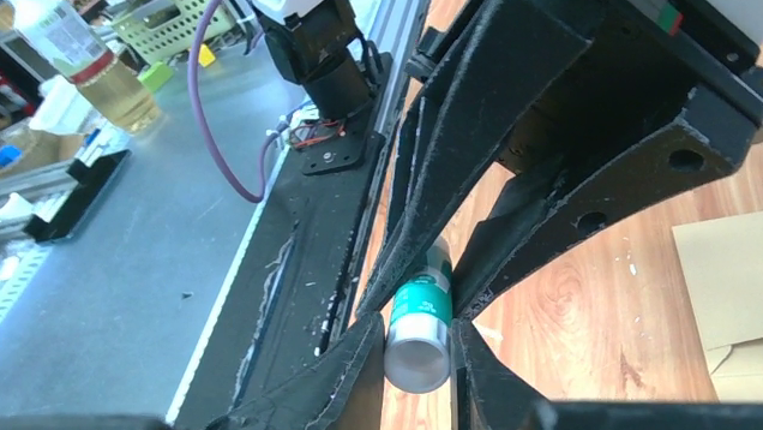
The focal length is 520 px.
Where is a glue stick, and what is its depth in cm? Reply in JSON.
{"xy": [416, 359], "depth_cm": 13.9}
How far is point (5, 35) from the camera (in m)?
3.695
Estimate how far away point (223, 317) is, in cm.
45.6
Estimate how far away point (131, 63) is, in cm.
89.5
